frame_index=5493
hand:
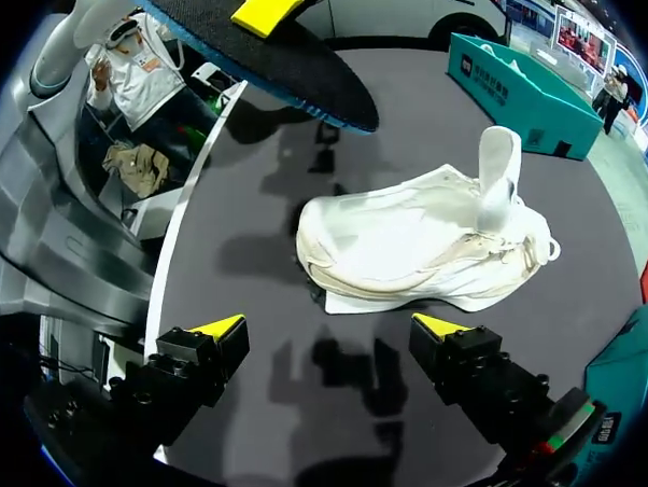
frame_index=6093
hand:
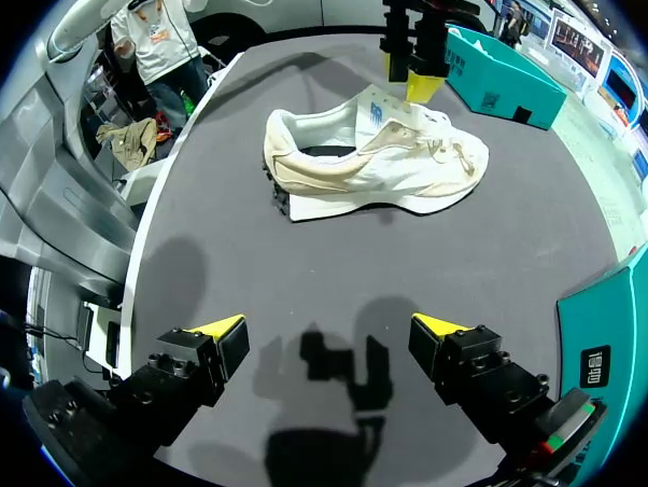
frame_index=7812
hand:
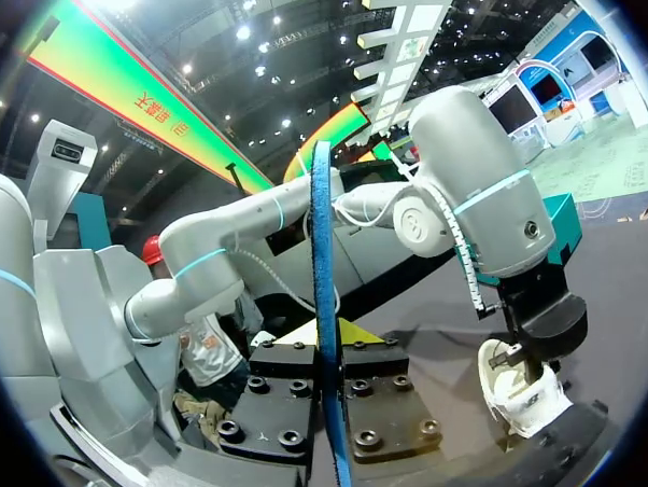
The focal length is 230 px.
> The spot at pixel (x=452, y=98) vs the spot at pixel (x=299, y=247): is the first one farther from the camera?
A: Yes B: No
B
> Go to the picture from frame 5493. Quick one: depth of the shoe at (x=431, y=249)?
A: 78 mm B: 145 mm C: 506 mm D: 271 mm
B
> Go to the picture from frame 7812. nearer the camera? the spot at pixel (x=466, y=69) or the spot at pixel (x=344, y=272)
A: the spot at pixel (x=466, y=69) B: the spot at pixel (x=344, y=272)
B
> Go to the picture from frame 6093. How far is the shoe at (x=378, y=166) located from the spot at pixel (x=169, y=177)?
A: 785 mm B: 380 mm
B
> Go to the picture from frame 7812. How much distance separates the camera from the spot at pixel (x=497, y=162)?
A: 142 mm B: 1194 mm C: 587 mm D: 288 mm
A
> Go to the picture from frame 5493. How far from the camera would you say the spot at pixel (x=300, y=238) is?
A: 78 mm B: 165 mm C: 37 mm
B
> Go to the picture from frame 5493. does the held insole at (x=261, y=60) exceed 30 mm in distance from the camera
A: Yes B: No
A
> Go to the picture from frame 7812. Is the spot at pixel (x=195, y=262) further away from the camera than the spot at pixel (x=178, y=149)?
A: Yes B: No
B
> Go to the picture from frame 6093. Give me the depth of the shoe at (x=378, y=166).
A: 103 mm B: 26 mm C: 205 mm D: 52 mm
C
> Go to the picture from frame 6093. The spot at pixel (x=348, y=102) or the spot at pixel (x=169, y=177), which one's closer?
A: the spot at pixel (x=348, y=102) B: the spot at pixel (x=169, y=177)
A
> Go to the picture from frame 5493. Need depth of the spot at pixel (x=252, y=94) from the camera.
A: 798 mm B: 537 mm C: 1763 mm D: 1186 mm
B
